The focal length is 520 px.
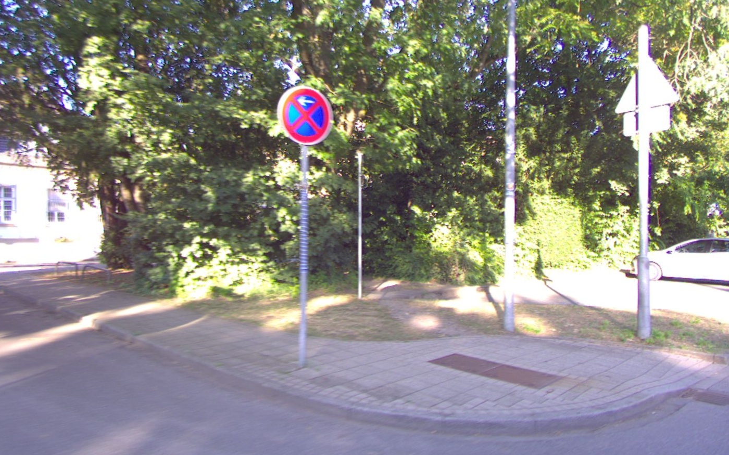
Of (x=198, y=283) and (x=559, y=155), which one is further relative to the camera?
(x=559, y=155)

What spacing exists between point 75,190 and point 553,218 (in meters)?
15.7

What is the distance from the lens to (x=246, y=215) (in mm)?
13732

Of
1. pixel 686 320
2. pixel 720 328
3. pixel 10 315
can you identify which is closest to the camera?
pixel 10 315

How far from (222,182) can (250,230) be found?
1.21m

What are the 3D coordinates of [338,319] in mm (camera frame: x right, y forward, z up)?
(-417, 8164, -1400)

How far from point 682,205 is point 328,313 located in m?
17.1

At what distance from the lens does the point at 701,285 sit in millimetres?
16498

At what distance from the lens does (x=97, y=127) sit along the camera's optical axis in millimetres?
10883

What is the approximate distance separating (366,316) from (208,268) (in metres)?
3.91

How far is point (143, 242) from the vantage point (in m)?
11.4

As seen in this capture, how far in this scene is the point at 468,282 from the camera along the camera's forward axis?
14.4 metres

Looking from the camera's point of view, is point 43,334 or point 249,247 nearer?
point 43,334

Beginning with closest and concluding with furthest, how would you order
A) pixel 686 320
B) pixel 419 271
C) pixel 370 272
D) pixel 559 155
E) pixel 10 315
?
pixel 10 315 < pixel 686 320 < pixel 419 271 < pixel 370 272 < pixel 559 155

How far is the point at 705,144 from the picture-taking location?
18.9 metres

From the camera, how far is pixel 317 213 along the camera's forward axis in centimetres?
1079

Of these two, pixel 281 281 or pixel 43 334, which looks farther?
pixel 281 281

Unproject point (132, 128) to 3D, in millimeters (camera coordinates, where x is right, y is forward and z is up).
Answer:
(-4895, 10483, 2017)

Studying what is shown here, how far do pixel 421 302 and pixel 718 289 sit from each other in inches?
390

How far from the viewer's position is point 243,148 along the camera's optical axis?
1295 centimetres

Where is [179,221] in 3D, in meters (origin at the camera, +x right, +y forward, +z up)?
(-3.87, 10.48, 0.13)

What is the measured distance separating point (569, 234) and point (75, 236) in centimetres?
2519

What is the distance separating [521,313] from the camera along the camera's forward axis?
9.47 meters
